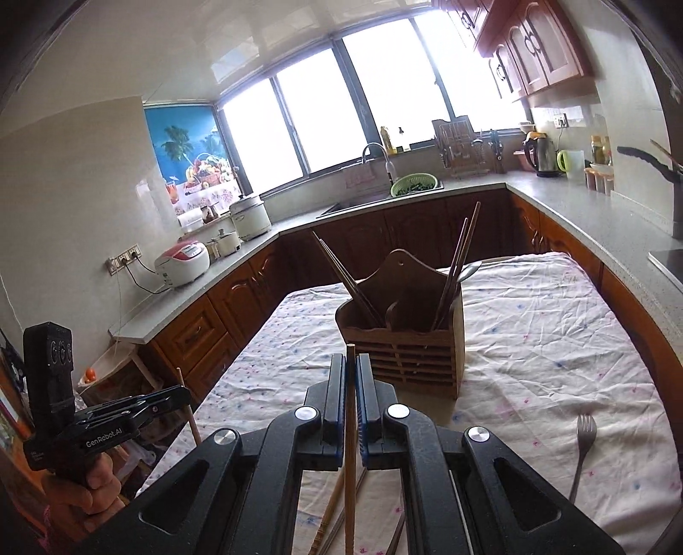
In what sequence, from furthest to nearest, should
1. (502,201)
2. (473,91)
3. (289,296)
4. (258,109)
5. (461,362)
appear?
(258,109)
(473,91)
(502,201)
(289,296)
(461,362)

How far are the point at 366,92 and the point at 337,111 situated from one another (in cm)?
30.0

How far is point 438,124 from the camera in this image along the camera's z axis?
142.2cm

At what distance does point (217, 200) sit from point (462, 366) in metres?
2.362

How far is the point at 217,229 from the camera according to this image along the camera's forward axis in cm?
185.8

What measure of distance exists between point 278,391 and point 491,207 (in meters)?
1.324

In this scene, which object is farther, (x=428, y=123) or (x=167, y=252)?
(x=428, y=123)

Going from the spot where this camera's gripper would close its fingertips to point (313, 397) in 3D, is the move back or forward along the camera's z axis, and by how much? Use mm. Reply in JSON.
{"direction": "back", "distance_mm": 38}

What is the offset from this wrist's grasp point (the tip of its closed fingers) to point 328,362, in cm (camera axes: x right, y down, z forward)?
(-3.4, 8.8, 33.2)

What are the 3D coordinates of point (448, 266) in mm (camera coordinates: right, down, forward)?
(594, -158, 1470)

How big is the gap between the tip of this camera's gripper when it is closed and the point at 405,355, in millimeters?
199

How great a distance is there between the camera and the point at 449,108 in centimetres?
154.6

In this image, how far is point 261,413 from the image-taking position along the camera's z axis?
15.42 inches

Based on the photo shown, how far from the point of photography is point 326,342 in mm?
520

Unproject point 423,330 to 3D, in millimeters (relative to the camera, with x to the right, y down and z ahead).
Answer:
(92, 46, 309)

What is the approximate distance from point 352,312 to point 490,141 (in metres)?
1.648

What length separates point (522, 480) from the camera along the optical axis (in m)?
0.045

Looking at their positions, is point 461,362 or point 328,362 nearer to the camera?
point 461,362

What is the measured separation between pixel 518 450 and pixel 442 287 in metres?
0.220

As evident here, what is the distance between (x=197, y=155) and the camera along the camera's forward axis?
180.8 centimetres

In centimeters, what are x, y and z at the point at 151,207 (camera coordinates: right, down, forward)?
(-130.5, -57.1, 132.4)

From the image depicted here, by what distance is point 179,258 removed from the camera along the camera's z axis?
3.841 ft

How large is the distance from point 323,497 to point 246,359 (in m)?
0.379

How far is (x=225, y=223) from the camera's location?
1.938 meters

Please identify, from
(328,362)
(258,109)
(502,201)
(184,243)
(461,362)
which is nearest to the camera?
(461,362)

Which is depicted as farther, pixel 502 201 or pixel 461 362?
pixel 502 201

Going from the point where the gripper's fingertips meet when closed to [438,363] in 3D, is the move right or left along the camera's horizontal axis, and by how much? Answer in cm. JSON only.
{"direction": "right", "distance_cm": 10.7}
